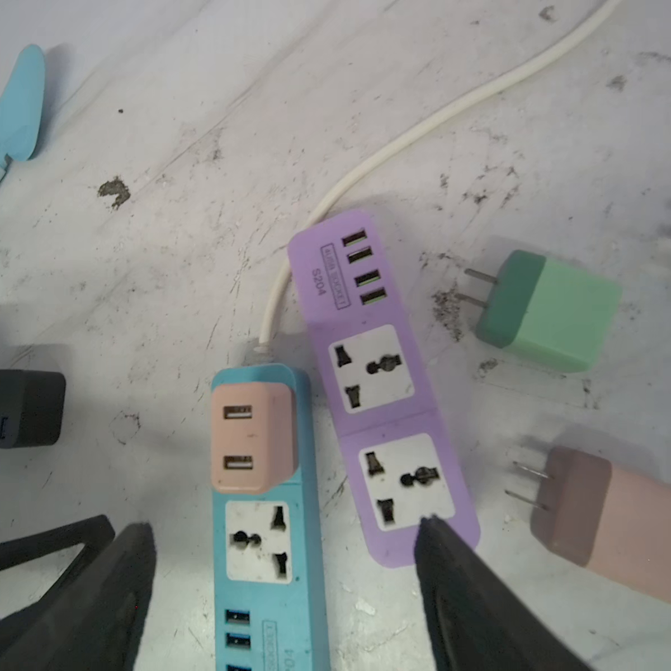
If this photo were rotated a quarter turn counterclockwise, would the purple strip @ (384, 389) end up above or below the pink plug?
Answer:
above
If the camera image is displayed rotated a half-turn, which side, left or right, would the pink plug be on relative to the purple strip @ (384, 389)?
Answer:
right
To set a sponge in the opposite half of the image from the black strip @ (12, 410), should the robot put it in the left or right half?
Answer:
right
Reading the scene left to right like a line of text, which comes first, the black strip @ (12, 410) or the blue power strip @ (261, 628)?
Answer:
the black strip
